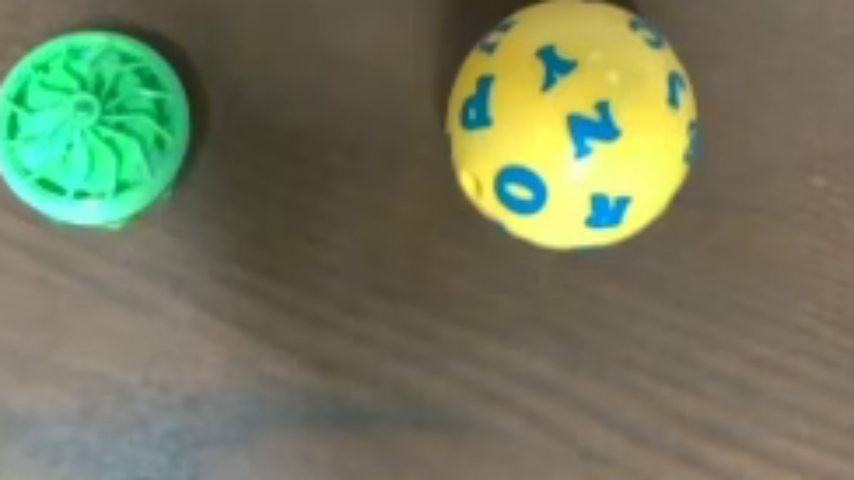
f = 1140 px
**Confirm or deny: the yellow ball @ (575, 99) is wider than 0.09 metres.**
nope

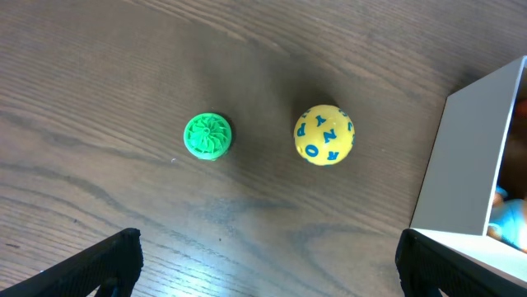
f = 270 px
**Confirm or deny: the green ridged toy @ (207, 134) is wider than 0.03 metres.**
yep

